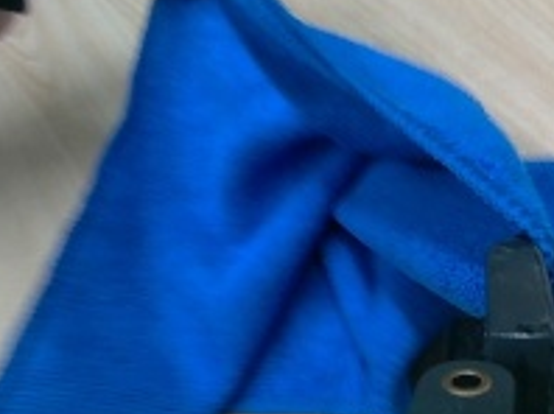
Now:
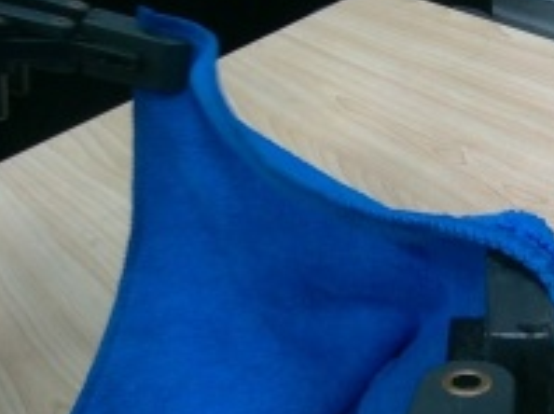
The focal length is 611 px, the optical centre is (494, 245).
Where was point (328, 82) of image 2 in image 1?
out of view
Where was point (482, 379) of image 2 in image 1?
on the gripper
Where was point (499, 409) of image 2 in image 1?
on the gripper
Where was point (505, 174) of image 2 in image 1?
out of view
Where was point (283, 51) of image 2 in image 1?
out of view
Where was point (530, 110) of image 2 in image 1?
out of view
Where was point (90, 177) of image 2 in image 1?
out of view
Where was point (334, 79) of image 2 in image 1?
out of view
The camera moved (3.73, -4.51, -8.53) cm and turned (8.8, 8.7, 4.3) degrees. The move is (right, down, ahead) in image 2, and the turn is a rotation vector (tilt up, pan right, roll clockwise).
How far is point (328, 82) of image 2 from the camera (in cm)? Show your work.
In image 1: out of view, so can't triangulate
Depth ~ 54.5 cm
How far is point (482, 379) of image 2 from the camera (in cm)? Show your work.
In image 1: it moves with the camera, so can't triangulate
Depth ~ 7.3 cm
